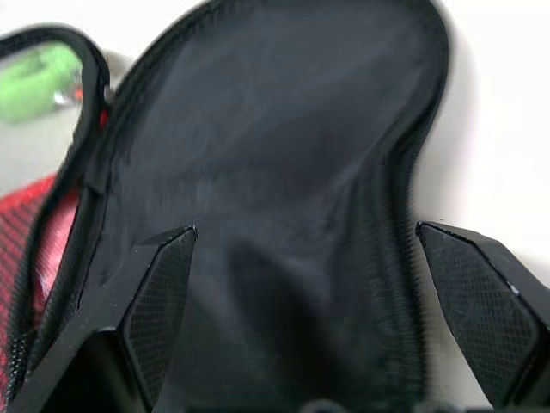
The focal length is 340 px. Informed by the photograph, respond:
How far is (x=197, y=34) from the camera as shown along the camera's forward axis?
0.676ft

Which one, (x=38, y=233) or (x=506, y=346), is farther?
(x=38, y=233)

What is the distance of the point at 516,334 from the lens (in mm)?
63

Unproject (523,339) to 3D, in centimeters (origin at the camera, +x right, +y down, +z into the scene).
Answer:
(4.5, 2.4, 6.1)

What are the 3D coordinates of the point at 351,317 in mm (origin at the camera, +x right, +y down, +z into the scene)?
(23, 33, 100)

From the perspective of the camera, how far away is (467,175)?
118 millimetres

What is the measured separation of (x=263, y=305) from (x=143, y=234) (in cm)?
5.8

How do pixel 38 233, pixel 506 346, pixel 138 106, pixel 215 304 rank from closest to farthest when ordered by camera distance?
pixel 506 346, pixel 215 304, pixel 38 233, pixel 138 106

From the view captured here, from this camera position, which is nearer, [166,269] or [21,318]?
[166,269]

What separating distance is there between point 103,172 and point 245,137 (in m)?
0.072

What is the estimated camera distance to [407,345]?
9.3 cm

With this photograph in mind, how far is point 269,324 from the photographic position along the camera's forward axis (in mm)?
104

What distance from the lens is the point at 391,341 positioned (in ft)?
0.311

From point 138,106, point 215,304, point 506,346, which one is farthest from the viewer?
point 138,106

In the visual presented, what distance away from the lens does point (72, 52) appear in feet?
0.698

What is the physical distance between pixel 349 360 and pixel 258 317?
30mm

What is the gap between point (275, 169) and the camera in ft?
0.427

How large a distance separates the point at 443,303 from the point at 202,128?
0.120 m

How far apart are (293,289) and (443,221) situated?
53mm

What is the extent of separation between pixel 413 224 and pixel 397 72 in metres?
0.071

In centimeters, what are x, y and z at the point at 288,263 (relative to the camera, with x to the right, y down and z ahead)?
(0.5, 1.9, 11.2)

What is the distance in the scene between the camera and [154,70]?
19.4cm
